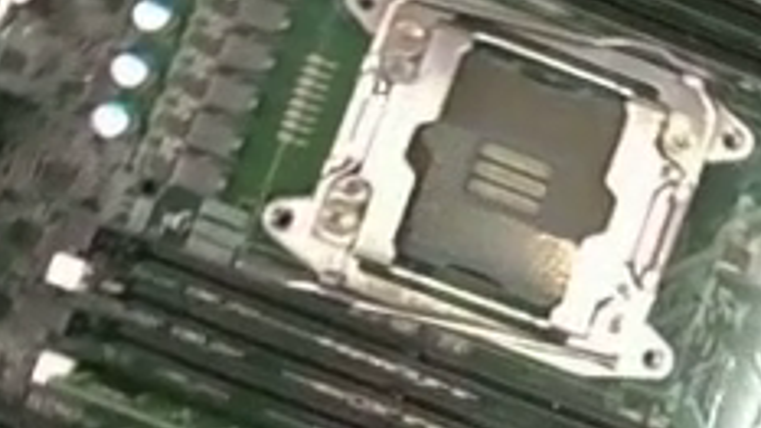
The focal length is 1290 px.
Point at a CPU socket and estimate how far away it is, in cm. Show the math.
Position in the image: (514, 168)
Edge pixels: (344, 120), (678, 232)
Apparent size = sqrt((678 - 344)^2 + (232 - 120)^2) = 352 px
Physical size ≈ 8.4 cm
Distance from the camera = focal length * physical size / apparent size = 1290 * 8.4 / 352 = 30.8 cm
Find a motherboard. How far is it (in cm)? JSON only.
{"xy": [377, 194], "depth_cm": 30.1}
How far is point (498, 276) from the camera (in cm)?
30.7
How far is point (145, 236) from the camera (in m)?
0.299
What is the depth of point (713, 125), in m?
0.310
